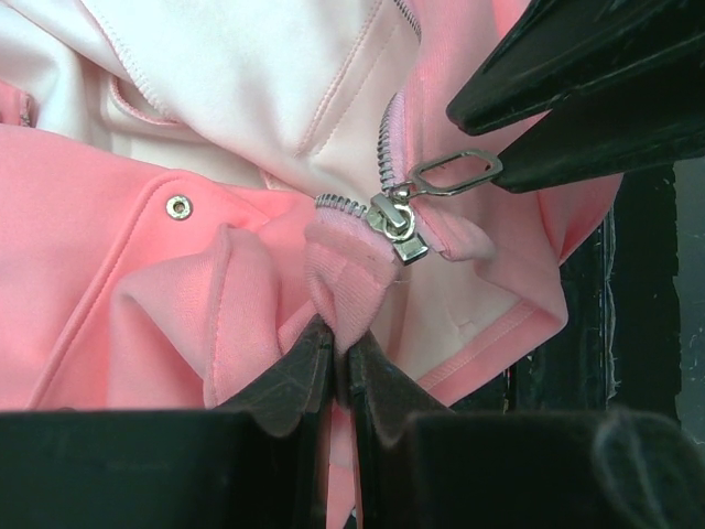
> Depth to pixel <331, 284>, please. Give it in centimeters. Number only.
12.2
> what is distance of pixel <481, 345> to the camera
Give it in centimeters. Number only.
26.2
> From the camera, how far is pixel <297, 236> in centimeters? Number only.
24.3
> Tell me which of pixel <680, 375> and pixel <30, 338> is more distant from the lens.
pixel <680, 375>
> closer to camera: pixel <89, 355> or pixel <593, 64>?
pixel <593, 64>
